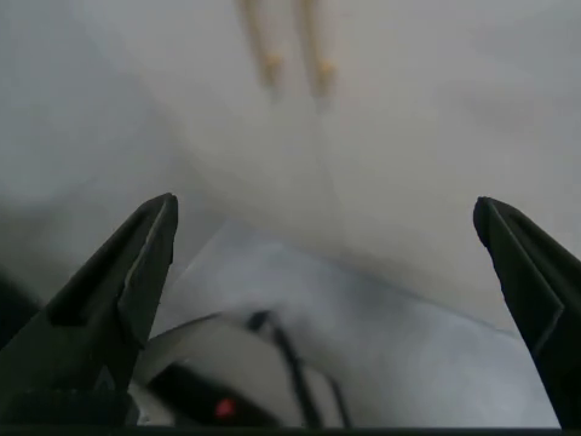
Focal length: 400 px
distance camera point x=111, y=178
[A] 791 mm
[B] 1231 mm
A
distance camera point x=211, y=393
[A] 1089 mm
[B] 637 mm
B
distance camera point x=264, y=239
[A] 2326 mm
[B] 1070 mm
B
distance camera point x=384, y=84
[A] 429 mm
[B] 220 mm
A
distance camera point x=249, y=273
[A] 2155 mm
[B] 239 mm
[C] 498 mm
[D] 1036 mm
D
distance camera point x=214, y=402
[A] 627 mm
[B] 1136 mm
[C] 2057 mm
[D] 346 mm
A
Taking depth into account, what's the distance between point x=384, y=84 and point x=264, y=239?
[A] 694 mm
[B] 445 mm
A
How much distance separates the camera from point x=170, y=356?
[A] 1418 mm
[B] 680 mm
B
